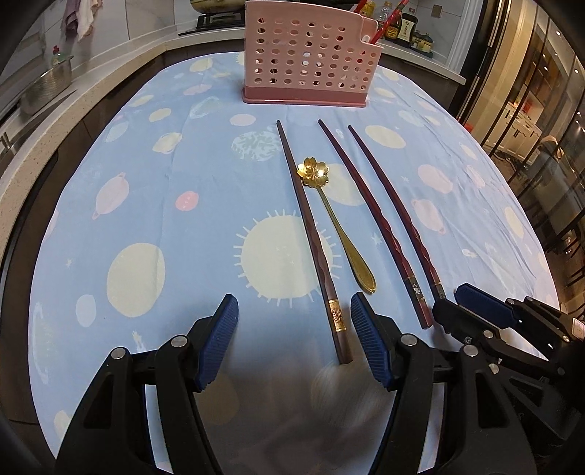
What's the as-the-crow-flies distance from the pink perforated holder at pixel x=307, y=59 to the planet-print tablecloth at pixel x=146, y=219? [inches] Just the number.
9.9
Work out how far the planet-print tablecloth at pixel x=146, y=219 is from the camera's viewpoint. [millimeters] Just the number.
149
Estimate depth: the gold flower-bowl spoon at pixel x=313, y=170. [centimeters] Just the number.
17.9
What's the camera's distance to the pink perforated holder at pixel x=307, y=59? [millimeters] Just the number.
212
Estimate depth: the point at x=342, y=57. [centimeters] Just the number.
21.4
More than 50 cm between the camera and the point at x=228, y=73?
No
